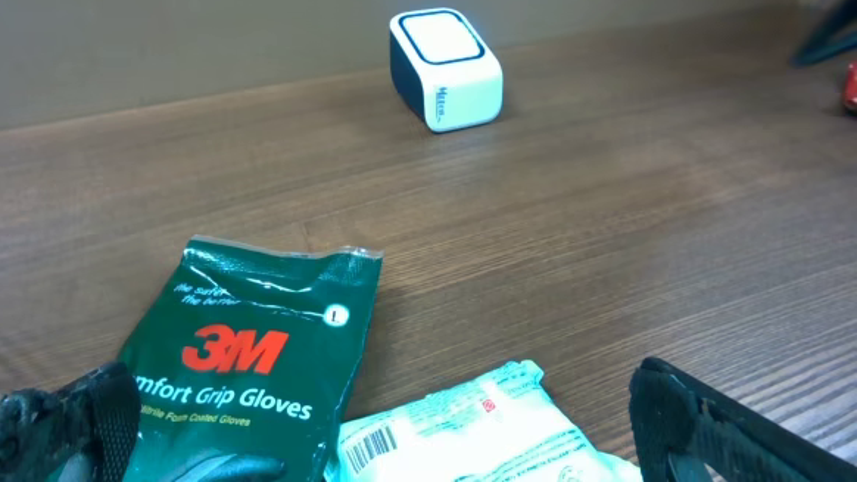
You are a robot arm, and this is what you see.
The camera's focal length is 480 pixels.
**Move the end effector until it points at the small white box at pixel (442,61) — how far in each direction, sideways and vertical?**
Right 5.3cm; up 0.4cm

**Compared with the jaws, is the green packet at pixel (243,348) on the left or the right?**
Left

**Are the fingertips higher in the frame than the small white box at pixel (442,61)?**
No

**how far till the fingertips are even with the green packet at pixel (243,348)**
~13.2cm

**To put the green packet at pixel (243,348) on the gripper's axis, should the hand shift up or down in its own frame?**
Down

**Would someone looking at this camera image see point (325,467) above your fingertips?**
No

